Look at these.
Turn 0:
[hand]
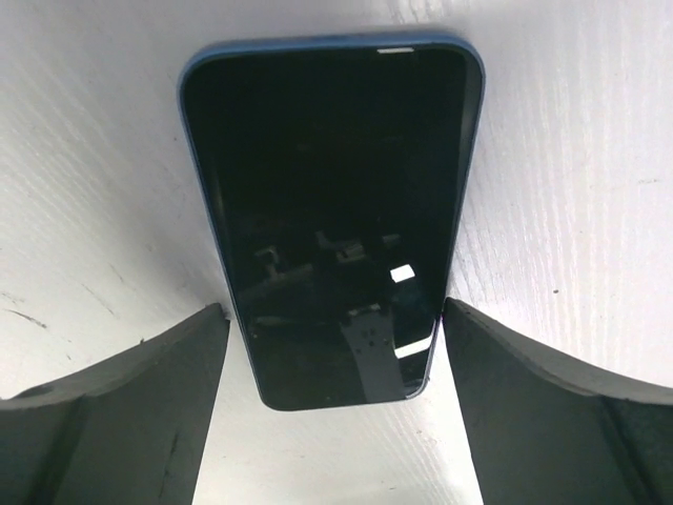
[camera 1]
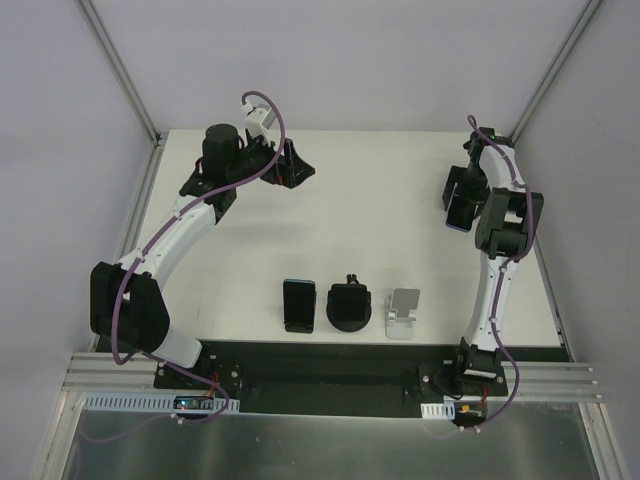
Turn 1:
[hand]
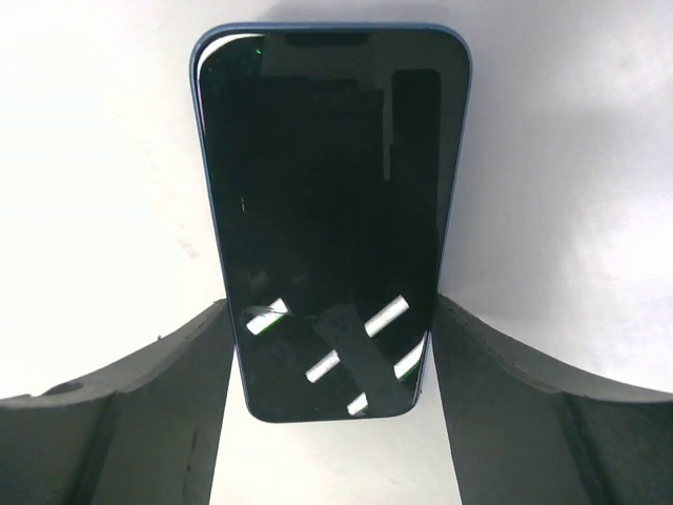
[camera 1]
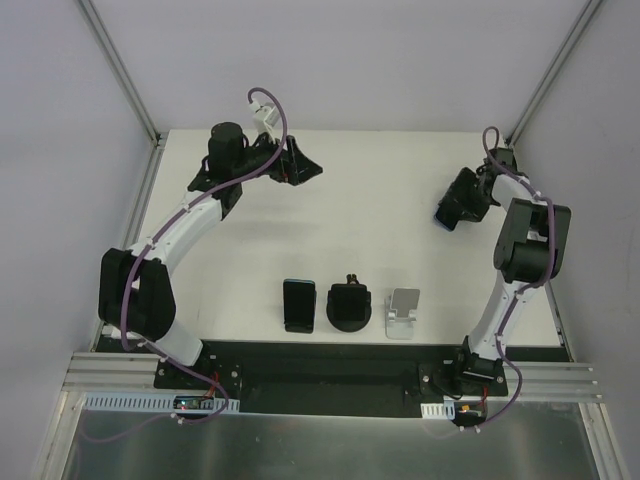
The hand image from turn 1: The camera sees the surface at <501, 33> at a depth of 10.7 cm.
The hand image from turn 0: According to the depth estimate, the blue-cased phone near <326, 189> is 10.8 cm from the camera.
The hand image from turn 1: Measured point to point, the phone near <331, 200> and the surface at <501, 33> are 6.3 cm apart.
